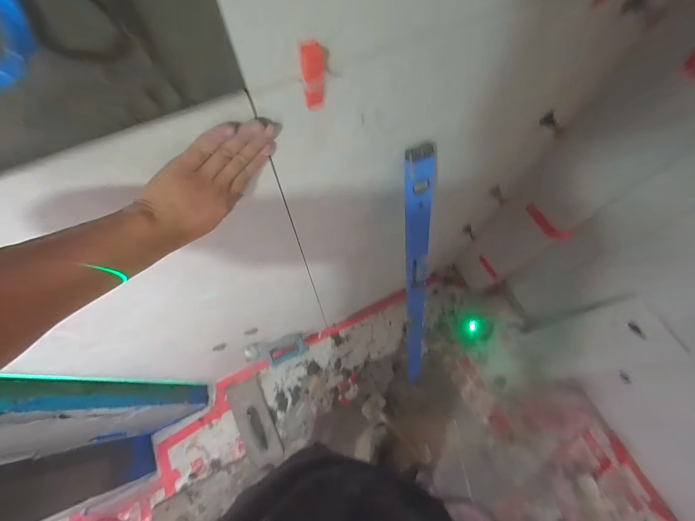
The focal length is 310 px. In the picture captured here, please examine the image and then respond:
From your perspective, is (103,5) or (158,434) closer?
(103,5)

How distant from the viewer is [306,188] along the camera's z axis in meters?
0.50

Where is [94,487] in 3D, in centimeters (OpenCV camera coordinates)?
(-83.7, 75.3, 104.2)

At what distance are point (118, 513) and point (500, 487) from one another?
156.5 centimetres

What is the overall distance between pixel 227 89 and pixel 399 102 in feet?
0.77

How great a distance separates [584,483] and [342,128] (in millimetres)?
1703

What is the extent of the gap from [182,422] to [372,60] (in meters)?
1.60

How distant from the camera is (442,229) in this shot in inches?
61.21

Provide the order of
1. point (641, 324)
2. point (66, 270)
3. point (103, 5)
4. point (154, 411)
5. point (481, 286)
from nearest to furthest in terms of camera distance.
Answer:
point (103, 5) < point (66, 270) < point (641, 324) < point (154, 411) < point (481, 286)

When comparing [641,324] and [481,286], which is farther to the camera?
[481,286]

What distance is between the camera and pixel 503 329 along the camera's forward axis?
5.220 ft

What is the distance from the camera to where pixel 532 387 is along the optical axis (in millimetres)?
1582

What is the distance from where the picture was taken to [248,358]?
3.814 ft

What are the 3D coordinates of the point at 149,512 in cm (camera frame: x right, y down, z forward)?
(-80.6, 102.4, 127.9)

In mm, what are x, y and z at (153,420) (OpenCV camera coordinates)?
(-823, 681, 1335)

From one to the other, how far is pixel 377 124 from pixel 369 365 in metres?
1.22

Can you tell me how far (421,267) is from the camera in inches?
31.69

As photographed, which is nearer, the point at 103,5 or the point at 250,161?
the point at 103,5

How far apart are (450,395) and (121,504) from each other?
1.46 m

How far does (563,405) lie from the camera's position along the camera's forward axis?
1438mm

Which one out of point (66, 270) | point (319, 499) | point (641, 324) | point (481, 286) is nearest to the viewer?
point (66, 270)

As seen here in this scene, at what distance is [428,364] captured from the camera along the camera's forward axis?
1.62 meters

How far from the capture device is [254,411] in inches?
54.48
